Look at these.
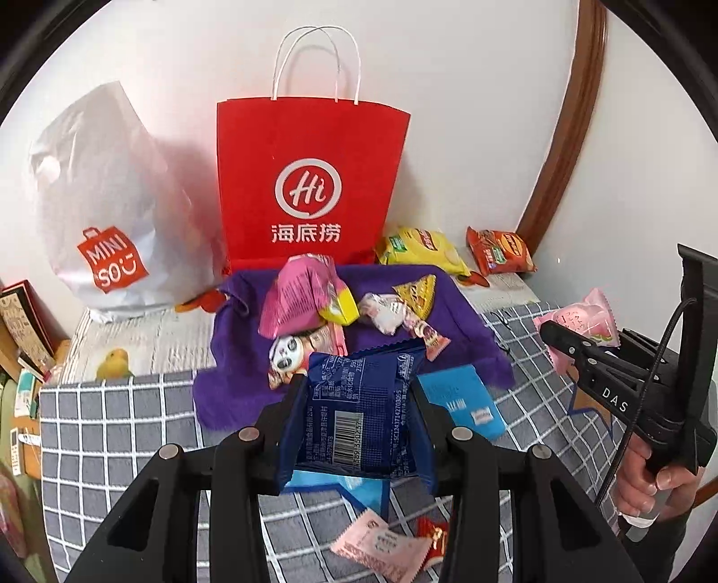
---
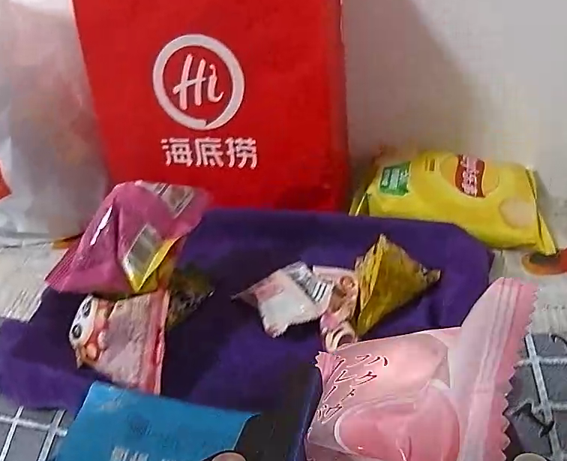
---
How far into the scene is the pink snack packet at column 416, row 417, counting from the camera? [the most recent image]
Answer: 7.5 centimeters.
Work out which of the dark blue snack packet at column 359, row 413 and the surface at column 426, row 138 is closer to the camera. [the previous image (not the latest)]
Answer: The dark blue snack packet at column 359, row 413.
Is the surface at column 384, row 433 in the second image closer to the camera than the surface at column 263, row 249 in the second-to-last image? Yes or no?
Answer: Yes.
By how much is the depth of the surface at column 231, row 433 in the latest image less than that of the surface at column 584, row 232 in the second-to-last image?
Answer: 24.4 centimeters.
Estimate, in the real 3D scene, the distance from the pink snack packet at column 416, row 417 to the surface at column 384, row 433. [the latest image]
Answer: 0.7 centimeters.
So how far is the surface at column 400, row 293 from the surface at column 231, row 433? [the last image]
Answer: 17.1 centimeters.
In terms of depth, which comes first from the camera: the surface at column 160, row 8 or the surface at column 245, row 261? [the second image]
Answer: The surface at column 160, row 8.
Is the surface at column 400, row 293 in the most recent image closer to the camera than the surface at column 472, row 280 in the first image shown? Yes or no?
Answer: Yes.
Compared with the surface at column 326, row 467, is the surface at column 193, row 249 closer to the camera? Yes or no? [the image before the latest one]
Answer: No.
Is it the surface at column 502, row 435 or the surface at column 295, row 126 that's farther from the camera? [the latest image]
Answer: The surface at column 295, row 126.
